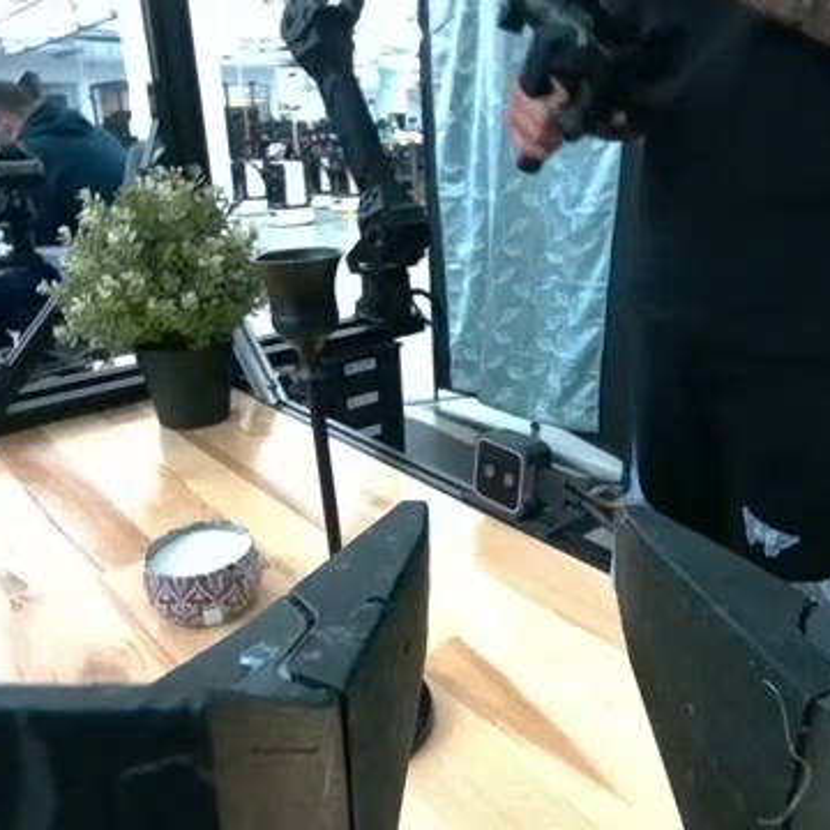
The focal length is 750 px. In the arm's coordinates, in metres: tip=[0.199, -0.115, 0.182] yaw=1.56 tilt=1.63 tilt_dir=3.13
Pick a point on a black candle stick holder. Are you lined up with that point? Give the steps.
Black candle stick holder: pixel (296, 268)
Spot straight below the gripper: below the picture
Error right in the picture ≈ -0.064 m
Error up in the picture ≈ 0.160 m
Picture right, in the arm's axes = (cos(yaw), sin(yaw)) = (cos(1.56), sin(1.56)) = (0.011, 1.000)
Picture up, in the arm's axes = (-sin(yaw), cos(yaw)) = (-1.000, 0.011)
Move = error right · picture right + error up · picture up = -0.064 · (0.011, 1.000) + 0.160 · (-1.000, 0.011) = (-0.161, -0.062) m
Target = tip + move = (0.199, -0.115) + (-0.161, -0.062) = (0.038, -0.177) m
Length of the move = √((-0.161)² + (-0.062)²) = 0.173 m
Lined up (within 0.02 m)? 0.173 ≥ 0.02, so no
